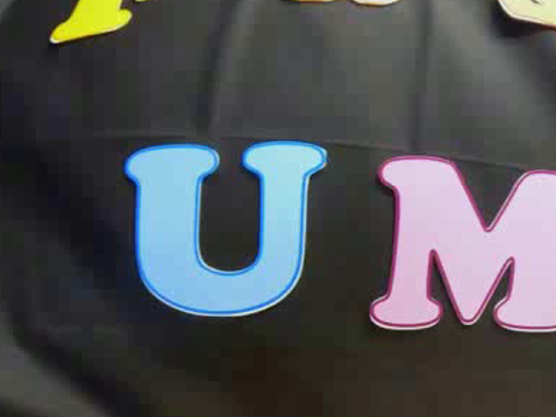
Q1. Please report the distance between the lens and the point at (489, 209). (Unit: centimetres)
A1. It's roughly 68.0 cm from the lens.

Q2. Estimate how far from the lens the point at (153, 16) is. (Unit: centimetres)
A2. About 81.5 cm.

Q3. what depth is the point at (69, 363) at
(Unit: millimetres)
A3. 751 mm or so.

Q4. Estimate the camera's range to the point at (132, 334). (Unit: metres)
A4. 0.751 m from the camera.

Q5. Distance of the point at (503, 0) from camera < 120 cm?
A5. Yes

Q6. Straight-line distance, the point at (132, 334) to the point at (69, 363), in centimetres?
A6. Best guess: 15.1 cm.

